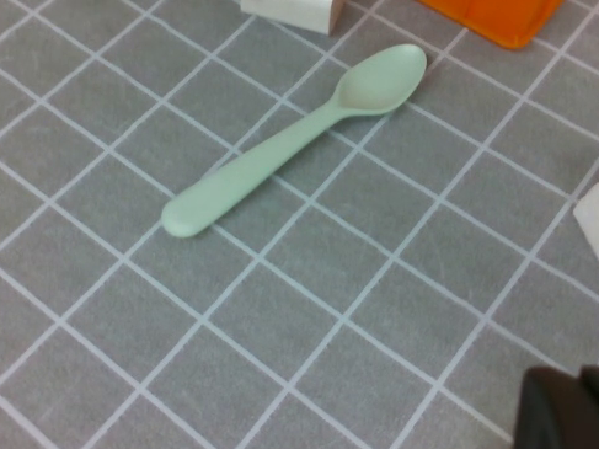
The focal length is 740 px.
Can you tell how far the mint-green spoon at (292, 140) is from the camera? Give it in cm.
Roughly 36.9 centimetres.
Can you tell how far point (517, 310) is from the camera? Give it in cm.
Roughly 34.2 centimetres.
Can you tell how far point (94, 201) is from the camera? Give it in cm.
Roughly 36.1 centimetres.
